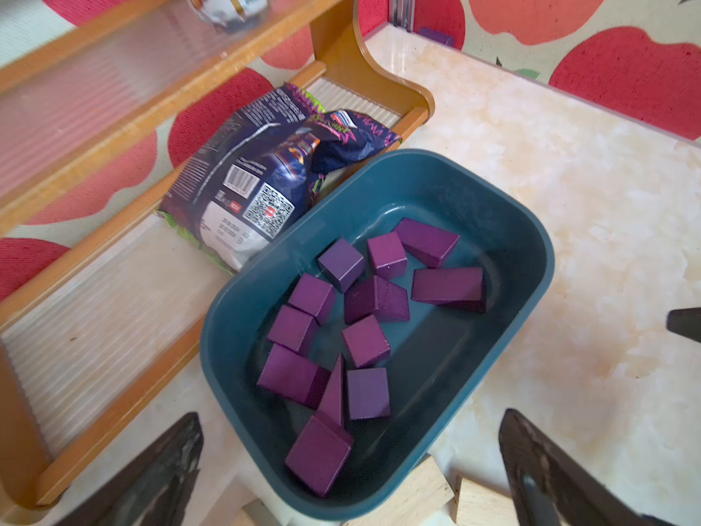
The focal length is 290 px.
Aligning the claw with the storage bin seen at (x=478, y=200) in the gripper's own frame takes 111 mm right and 16 mm up.
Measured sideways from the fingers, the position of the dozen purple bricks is 15 mm right.
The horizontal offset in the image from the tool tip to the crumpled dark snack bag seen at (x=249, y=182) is 80 mm left.
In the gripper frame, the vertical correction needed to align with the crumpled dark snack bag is 29 mm up.
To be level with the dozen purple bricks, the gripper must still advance 111 mm.
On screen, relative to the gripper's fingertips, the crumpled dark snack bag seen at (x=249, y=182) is higher.
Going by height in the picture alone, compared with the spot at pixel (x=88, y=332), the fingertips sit lower.
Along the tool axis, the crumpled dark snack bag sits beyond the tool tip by 180 mm.
